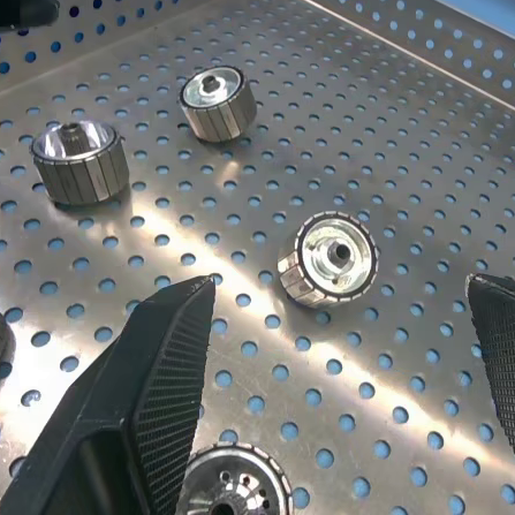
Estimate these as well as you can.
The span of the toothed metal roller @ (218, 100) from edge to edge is 3.7cm.
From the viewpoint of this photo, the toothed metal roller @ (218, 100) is 24.3cm away.
